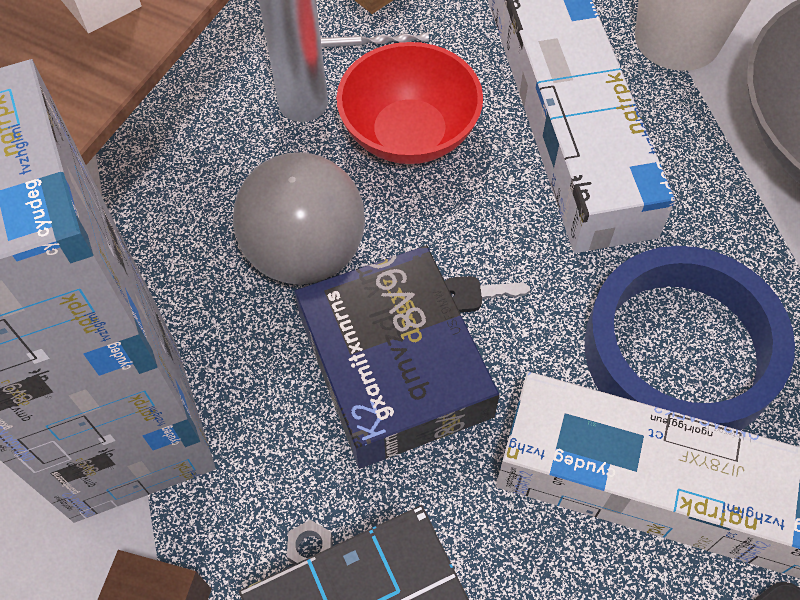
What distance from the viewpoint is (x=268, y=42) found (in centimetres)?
49.7

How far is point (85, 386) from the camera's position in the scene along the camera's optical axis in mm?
331

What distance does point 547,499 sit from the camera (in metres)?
0.43

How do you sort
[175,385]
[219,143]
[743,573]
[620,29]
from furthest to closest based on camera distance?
1. [620,29]
2. [219,143]
3. [743,573]
4. [175,385]

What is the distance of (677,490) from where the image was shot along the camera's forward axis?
1.295ft

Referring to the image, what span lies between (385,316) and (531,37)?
0.631 feet

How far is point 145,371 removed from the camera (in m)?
0.34

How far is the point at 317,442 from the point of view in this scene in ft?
1.47

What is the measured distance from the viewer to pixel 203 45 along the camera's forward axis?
0.57 m

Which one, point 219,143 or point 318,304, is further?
point 219,143

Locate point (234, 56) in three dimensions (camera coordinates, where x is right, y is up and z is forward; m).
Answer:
(-0.102, 0.150, 0.569)

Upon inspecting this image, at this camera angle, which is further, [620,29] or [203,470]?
[620,29]

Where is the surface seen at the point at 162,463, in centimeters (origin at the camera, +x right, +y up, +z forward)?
(-10.6, -7.3, 41.2)

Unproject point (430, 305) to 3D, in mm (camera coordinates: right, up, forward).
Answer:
(15, -3, 449)

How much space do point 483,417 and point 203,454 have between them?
0.13 meters

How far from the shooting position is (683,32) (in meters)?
0.53

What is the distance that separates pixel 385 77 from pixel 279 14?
0.09 metres

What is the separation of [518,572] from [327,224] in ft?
0.60

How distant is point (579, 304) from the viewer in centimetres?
48.3

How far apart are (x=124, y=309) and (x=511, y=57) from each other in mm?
334

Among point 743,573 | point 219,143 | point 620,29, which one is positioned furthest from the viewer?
point 620,29

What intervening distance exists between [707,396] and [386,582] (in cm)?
22.6
